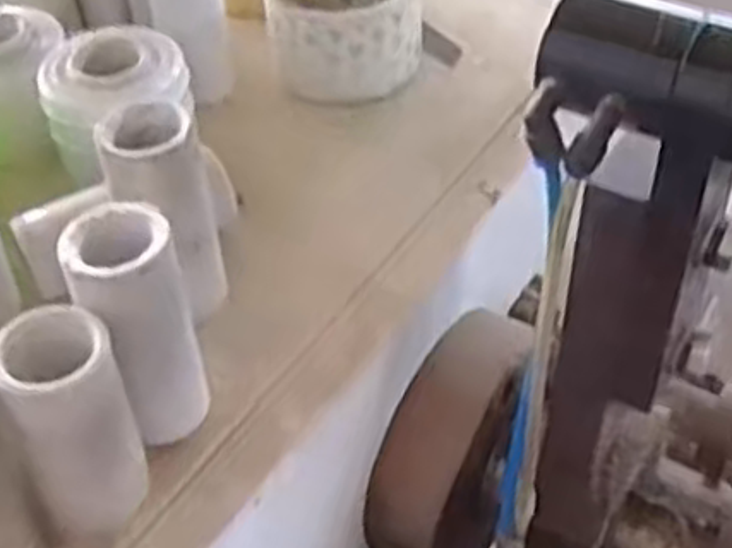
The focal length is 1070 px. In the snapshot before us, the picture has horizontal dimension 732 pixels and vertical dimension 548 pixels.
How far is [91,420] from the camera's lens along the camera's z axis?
0.366 m

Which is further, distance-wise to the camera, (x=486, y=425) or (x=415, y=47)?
(x=415, y=47)

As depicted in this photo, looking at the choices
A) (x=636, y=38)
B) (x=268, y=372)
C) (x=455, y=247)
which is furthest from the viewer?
(x=455, y=247)

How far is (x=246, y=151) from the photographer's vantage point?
1.952 feet

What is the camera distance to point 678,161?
0.379 meters

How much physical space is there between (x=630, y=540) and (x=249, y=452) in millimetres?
195

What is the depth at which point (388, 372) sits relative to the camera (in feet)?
1.607

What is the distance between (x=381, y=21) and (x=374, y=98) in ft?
0.154

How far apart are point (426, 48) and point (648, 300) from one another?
0.269 meters

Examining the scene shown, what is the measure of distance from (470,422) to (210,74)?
24.9 cm

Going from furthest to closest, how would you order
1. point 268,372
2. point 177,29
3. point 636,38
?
point 177,29 → point 268,372 → point 636,38

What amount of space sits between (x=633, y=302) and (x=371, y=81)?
23.0 centimetres

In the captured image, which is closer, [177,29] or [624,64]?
[624,64]

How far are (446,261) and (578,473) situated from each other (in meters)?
0.114

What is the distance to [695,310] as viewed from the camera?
441 mm

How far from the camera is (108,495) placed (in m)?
0.396

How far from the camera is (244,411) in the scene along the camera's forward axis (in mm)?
448

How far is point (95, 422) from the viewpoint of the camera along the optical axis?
0.368 meters

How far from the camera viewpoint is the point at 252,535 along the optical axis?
1.409 ft

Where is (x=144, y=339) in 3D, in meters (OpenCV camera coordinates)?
(-0.081, 0.024, 0.394)

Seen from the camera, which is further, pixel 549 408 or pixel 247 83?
pixel 247 83

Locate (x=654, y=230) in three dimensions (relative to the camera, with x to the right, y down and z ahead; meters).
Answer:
(0.106, -0.016, 0.397)

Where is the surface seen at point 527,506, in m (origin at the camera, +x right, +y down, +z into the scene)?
(0.074, 0.106, 0.492)
